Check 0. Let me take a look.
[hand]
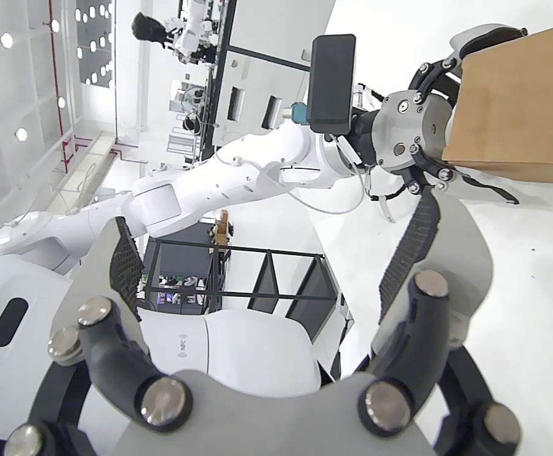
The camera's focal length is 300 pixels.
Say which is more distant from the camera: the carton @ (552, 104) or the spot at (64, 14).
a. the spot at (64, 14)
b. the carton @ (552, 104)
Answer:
a
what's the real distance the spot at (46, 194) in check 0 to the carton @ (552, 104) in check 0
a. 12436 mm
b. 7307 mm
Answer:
b
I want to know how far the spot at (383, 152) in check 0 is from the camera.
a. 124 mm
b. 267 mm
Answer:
b
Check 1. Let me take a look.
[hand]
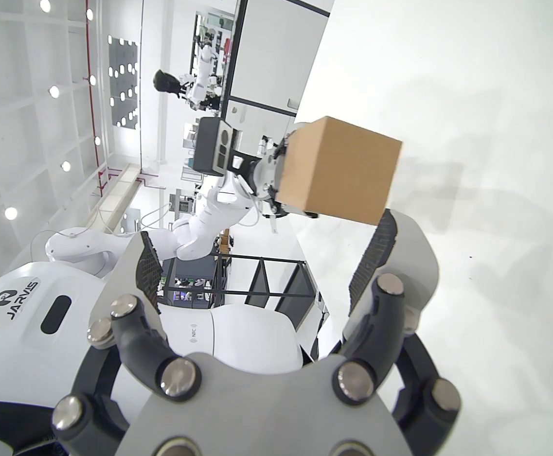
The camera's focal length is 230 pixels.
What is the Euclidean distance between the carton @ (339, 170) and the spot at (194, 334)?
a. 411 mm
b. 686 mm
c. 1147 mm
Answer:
a
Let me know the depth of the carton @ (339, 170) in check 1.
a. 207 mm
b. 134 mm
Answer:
a
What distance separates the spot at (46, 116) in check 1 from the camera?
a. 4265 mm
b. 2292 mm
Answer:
a
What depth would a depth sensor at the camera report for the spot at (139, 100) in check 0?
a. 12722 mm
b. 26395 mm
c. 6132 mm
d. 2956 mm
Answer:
c
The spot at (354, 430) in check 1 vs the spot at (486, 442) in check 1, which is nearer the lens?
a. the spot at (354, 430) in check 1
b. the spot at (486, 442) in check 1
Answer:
a
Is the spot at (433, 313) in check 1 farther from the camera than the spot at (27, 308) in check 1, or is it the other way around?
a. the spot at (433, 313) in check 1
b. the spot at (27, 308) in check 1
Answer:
b
